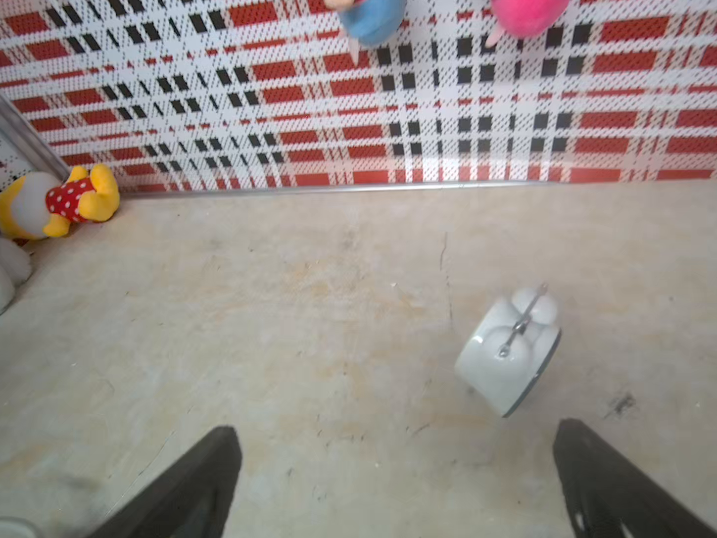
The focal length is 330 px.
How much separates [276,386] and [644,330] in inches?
14.47

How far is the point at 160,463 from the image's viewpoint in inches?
12.92

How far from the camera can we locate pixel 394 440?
0.946 feet

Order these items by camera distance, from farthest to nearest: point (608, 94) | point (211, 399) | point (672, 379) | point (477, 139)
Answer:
point (477, 139) → point (608, 94) → point (211, 399) → point (672, 379)

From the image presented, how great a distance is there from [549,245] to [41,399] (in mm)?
610

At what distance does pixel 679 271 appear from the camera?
324mm

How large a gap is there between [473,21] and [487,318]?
1.219ft

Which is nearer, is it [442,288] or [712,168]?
[442,288]

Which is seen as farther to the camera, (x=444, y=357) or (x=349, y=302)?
(x=349, y=302)

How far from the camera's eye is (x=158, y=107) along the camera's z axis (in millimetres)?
614

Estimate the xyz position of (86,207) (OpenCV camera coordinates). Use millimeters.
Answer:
(-462, -99, 625)

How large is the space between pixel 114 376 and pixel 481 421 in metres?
0.402

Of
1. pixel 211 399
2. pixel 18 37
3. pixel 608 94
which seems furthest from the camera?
pixel 18 37

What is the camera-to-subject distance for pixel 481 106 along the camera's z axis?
0.475 meters

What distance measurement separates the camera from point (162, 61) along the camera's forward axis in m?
0.553

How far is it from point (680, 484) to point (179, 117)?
78.3 cm

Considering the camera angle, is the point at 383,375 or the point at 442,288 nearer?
the point at 383,375

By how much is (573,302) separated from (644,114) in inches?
11.43

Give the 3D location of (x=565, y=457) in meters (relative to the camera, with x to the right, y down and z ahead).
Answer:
(0.057, 0.048, 0.086)

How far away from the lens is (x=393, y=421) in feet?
0.983

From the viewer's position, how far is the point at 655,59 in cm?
36.7

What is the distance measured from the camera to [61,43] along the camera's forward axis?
22.45 inches

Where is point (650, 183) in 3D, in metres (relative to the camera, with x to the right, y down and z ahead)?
(0.412, -0.112, 0.422)
